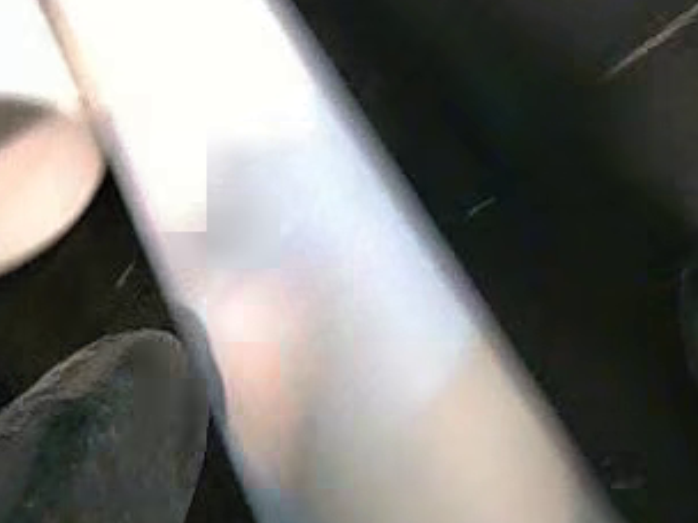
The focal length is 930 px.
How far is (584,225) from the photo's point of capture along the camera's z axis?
0.374 ft

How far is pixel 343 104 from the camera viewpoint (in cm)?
12.6

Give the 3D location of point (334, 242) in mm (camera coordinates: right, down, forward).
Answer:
(-2, -2, 113)

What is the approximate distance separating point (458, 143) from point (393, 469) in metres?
0.045

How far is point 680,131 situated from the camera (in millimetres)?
112

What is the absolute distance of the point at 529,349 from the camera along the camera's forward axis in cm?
11.2

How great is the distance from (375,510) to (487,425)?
15mm

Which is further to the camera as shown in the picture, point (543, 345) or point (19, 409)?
point (543, 345)

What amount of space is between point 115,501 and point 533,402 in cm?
5.1

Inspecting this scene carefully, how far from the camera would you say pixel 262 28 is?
12.7 cm

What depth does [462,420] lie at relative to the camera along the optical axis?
10.3 cm

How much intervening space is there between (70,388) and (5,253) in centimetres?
5.7

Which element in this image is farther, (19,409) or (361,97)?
(361,97)

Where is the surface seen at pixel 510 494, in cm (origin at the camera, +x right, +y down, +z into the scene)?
(1.7, 2.5, 10.0)

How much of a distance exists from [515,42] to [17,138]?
71mm

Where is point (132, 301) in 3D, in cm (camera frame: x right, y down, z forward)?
(-3.1, 0.6, 13.3)

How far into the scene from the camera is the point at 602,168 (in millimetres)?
115

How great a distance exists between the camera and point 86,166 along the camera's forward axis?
13.2 centimetres

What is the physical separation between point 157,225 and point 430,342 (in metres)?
0.040

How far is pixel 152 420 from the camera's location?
0.087 meters
